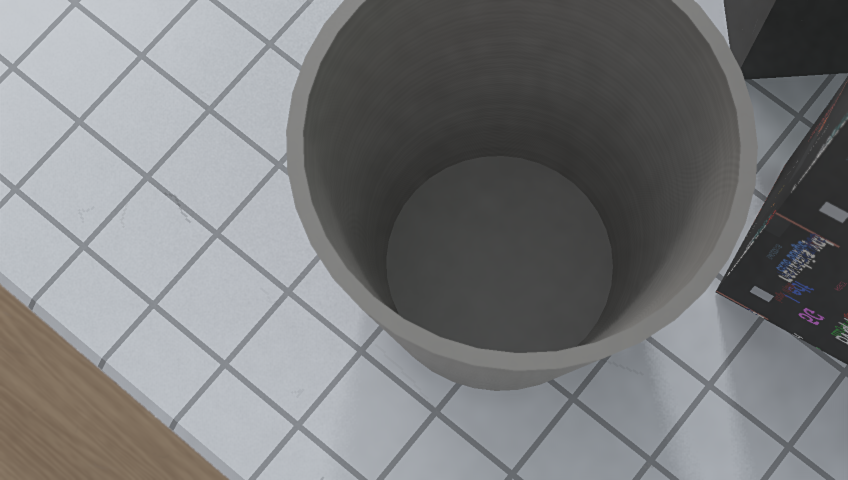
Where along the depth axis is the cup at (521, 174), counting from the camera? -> 0.344 meters
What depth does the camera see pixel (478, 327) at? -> 0.333 meters
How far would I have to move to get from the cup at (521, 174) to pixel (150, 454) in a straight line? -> 0.890 meters
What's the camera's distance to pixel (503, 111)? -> 0.326 meters
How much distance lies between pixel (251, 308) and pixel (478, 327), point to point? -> 0.053 meters
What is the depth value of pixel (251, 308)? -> 0.339 meters
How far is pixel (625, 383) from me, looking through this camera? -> 0.334 meters
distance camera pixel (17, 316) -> 1.212 meters
